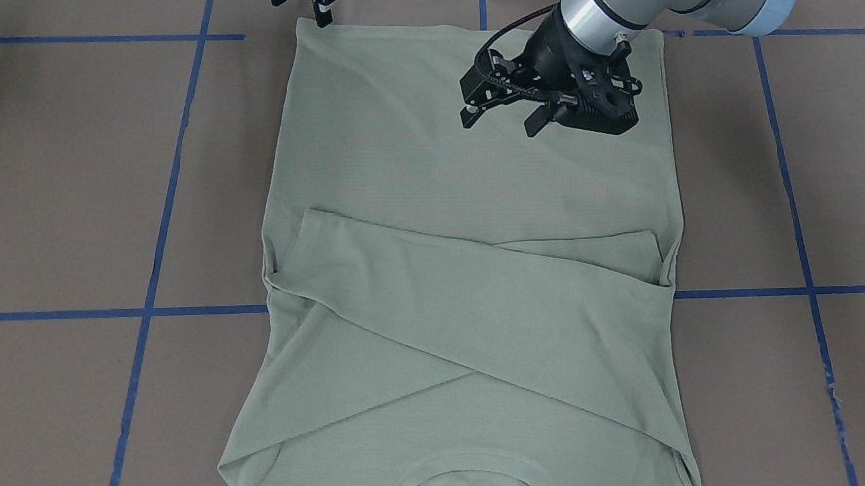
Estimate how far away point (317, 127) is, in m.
0.921
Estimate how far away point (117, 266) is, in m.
0.834
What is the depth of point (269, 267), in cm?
82.8
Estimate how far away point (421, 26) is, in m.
1.004
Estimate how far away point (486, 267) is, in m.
0.842
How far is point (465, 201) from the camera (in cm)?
88.3
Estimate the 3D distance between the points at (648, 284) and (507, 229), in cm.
18.8
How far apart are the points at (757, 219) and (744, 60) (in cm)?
25.9
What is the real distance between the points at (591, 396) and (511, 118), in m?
0.381
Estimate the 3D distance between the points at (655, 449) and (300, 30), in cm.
72.1
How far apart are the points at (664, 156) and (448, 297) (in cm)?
34.2
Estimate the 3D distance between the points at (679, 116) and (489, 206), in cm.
29.8
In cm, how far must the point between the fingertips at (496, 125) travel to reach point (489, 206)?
13.9
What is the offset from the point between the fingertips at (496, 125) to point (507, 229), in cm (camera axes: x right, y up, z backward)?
0.9, -12.0, -9.4
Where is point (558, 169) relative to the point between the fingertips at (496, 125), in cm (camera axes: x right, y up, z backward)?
7.4, -4.2, -12.8
